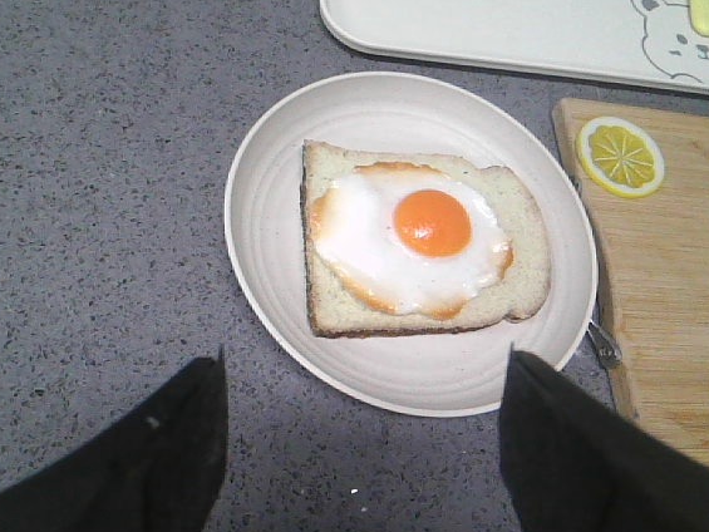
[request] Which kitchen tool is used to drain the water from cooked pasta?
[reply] A colander
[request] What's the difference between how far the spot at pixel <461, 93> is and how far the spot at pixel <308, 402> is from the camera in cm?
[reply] 7.3
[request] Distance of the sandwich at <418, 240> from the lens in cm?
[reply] 31.2
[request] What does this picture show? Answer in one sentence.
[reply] A fried egg on a slice of bread sits on a round white plate, with two dark gripper fingers reaching in from the bottom of the view.
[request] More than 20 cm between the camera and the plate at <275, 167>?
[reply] yes
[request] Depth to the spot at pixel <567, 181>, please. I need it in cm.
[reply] 35.1
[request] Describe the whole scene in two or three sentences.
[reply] A round, off-white plate holding a slice of bread topped with a fried egg rests on a speckled dark grey surface. To its right is a wooden board with a lemon slice on it, and at the top is part of a white board or tray with a cartoon animal face drawn on it. Two blurry dark gripper fingers are visible at the bottom.
